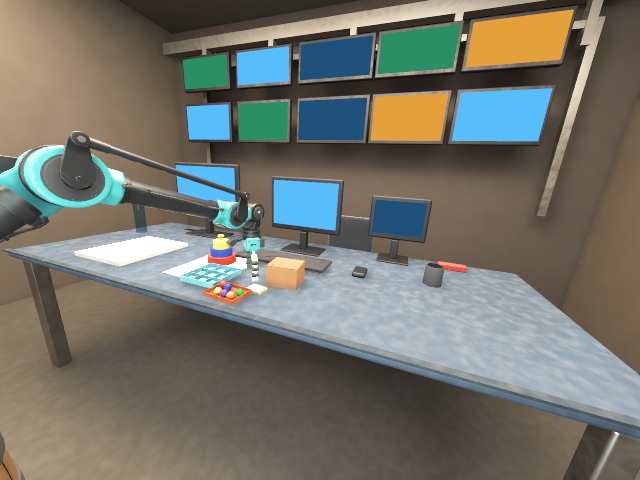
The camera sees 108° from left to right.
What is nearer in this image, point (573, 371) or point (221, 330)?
point (573, 371)

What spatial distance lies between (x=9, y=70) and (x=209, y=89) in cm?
152.0

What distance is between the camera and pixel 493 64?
1.833 meters

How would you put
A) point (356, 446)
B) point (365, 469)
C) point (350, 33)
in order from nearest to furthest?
point (365, 469) < point (356, 446) < point (350, 33)

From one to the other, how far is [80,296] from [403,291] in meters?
2.928

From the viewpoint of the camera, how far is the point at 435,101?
200.8 cm

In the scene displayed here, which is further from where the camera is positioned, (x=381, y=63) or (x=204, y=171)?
(x=381, y=63)

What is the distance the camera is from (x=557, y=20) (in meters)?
1.667

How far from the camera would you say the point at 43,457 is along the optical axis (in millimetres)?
1003

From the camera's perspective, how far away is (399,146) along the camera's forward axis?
2485 millimetres

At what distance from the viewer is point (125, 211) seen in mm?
2841

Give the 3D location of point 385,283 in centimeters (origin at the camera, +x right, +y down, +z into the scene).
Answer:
(31.6, 21.0, 113.3)

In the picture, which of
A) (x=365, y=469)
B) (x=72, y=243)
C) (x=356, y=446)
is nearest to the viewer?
(x=365, y=469)

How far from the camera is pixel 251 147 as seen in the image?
3.055m

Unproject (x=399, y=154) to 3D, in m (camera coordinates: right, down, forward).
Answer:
(0.848, -0.912, 2.502)

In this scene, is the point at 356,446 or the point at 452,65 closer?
the point at 356,446

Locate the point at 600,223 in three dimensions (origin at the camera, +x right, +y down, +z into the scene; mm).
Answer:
(2423, -143, 2026)

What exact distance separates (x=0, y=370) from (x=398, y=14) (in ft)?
12.775

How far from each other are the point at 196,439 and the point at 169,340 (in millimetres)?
844

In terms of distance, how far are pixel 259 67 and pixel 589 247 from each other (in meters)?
3.587

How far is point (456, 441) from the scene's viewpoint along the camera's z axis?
3.803 ft

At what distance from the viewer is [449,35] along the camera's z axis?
188.0cm

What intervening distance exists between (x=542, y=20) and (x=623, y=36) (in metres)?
0.744
